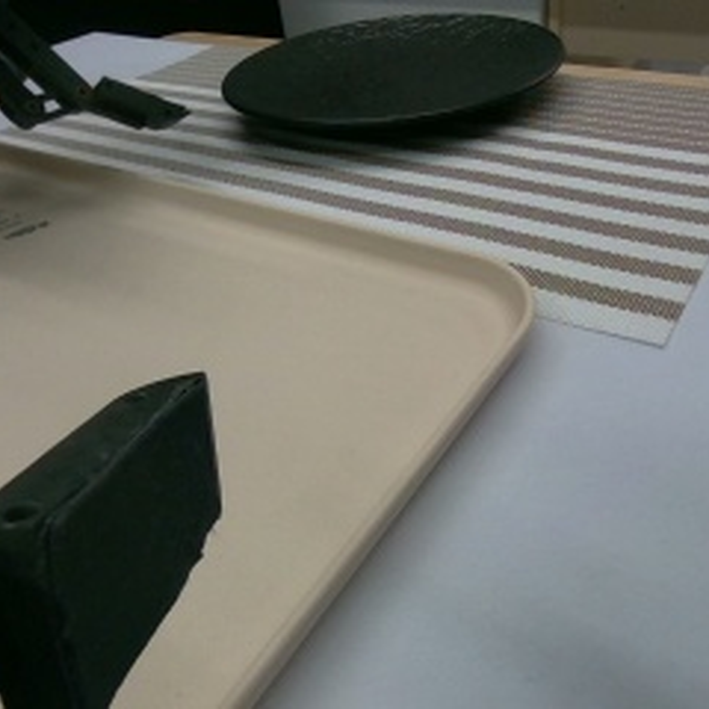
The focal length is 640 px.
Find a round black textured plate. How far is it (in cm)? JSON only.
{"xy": [406, 69], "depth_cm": 41.6}
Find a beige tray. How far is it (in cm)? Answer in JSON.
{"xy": [353, 329], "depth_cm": 22.2}
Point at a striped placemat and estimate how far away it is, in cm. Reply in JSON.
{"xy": [583, 184], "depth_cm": 29.6}
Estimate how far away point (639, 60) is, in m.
1.383
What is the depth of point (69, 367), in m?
0.219
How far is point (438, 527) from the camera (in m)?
0.162
